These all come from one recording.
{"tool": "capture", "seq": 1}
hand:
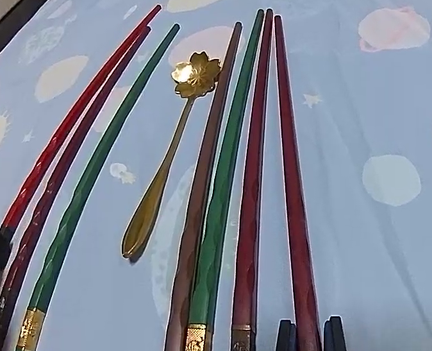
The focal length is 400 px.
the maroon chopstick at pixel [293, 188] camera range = 0.154 m.
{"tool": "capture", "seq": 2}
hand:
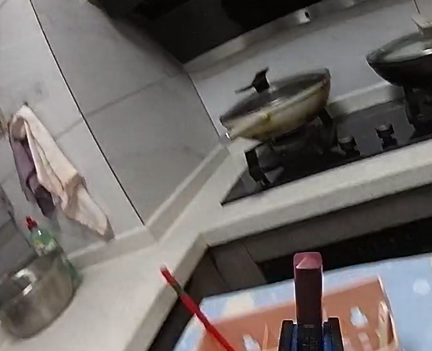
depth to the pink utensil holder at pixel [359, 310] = 0.345 m.
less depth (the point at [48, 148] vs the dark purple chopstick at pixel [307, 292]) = The dark purple chopstick at pixel [307, 292].
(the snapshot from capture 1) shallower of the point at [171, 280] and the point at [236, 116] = The point at [171, 280].
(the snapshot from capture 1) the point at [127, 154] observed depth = 0.201 m.
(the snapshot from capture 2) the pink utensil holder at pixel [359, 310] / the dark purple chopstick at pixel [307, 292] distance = 0.287 m.
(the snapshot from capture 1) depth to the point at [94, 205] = 0.187 m.
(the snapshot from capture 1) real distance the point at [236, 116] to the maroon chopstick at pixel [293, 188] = 0.053 m.
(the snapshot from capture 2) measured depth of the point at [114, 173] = 0.946 m.
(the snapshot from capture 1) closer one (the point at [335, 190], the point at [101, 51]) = The point at [335, 190].
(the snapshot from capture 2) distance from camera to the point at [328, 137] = 1.020 m.
